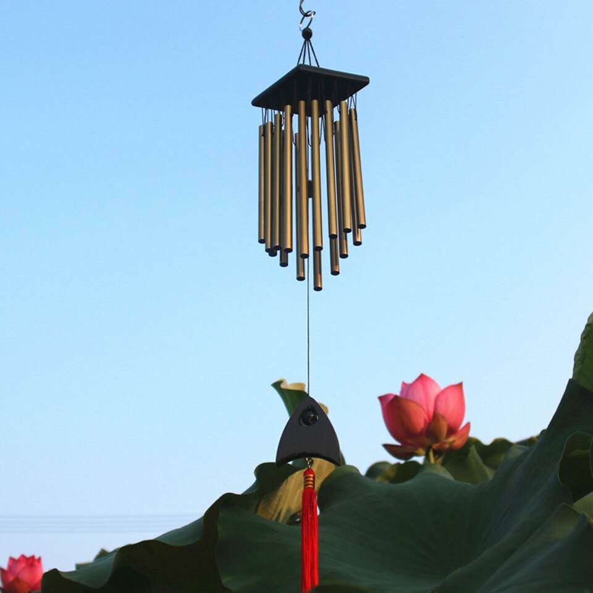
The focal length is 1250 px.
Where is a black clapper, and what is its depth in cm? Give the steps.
Location: (308, 435)
Opposite edges: (279, 465), (323, 411)
Apparent size = √((323 − 279)² + (465 − 411)²) = 70 px
True size ≈ 7.5 cm
Distance from the camera = focal length × true size ÷ apparent size = 1250 × 7.5 ÷ 70 = 133.9 cm
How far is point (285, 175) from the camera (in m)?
1.780
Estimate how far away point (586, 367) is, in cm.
139.8
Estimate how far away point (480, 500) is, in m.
1.402
